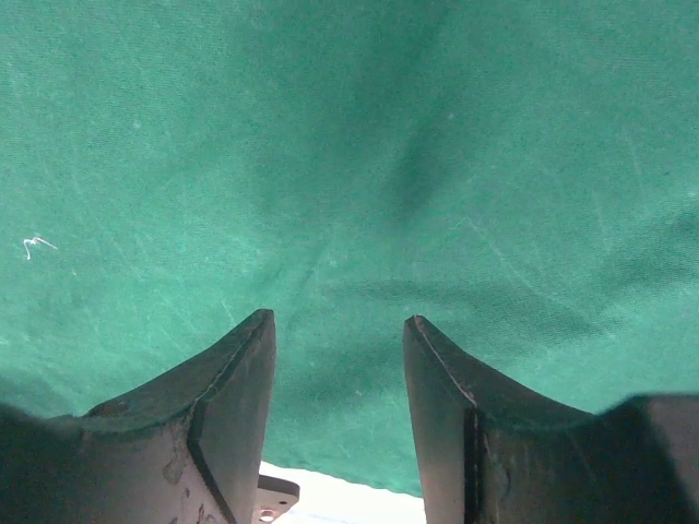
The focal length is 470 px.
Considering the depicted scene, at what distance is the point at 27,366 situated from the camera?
231mm

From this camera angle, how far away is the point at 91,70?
0.133m

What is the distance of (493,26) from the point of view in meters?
0.126

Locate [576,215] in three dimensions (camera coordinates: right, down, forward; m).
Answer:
(0.081, -0.017, 0.169)

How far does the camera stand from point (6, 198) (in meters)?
0.163

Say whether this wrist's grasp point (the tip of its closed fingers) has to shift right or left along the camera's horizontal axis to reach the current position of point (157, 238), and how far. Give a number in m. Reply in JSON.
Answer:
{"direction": "left", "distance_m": 0.068}

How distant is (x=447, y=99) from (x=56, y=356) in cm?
21.3

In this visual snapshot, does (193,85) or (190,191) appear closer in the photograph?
(193,85)

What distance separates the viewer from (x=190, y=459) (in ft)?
0.221

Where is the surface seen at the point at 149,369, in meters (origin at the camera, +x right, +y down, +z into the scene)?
(-0.100, 0.054, 0.234)

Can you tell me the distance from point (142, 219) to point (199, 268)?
29mm

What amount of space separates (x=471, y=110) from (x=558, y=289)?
0.299ft

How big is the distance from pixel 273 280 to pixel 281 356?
5.2cm

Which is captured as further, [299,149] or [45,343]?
[45,343]

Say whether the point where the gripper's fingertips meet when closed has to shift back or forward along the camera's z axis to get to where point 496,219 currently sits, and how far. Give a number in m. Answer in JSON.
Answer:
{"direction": "forward", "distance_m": 0.022}

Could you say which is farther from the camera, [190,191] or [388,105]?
[190,191]

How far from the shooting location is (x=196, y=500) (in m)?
0.070

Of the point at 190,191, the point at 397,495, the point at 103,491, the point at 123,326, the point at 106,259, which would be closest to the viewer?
the point at 103,491

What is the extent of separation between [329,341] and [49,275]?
12.0cm

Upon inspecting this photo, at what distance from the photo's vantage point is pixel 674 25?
12.6 cm

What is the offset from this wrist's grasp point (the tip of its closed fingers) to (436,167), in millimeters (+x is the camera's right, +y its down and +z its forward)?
(32, -51, 7)

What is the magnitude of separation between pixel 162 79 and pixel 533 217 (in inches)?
5.14

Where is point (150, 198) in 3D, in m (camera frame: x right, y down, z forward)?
(-0.069, -0.022, 0.164)

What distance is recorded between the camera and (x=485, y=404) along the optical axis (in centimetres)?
7.5

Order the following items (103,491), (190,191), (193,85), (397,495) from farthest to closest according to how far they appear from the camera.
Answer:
(397,495) > (190,191) > (193,85) > (103,491)

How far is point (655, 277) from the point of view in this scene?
0.189 m

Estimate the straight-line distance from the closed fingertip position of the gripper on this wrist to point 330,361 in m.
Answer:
0.086
